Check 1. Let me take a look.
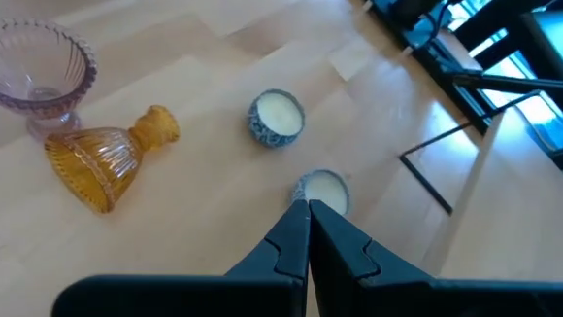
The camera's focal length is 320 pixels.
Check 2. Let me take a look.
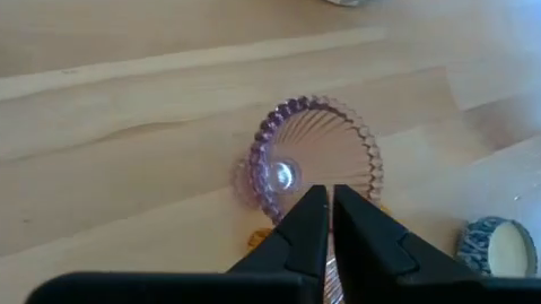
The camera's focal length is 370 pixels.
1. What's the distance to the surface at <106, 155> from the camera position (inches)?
8.8 inches
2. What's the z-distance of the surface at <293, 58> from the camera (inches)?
10.9 inches
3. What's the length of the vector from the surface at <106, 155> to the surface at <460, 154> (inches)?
11.4 inches
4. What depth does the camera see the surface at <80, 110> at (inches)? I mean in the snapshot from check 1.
11.1 inches
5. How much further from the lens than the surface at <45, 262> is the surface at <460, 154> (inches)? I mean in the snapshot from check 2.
4.6 inches
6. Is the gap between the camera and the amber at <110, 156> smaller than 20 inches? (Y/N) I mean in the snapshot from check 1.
Y
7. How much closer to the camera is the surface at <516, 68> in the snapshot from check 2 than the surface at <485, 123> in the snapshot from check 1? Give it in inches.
7.4 inches
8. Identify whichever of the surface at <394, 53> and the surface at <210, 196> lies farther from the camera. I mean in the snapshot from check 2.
The surface at <394, 53>
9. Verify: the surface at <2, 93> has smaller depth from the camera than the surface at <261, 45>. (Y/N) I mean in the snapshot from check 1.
Y
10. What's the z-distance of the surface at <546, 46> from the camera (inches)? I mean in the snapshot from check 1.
28.4 inches
